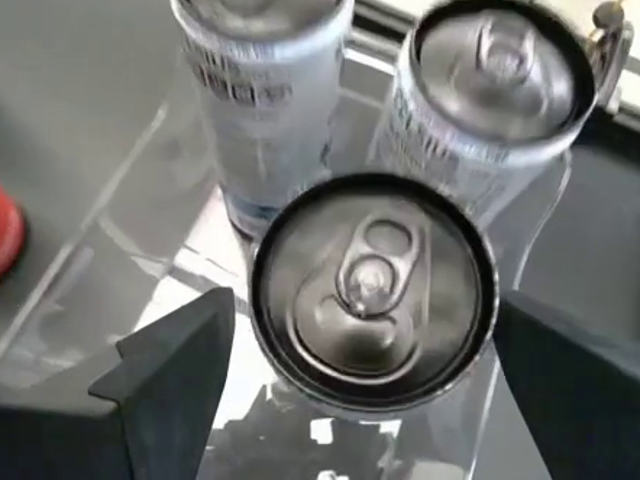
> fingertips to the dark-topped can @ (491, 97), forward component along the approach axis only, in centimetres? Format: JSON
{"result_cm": 3.9}
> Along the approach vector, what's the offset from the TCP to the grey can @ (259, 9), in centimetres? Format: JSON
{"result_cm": 5.7}
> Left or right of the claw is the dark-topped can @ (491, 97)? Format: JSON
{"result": "right"}
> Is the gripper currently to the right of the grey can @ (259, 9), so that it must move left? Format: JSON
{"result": true}
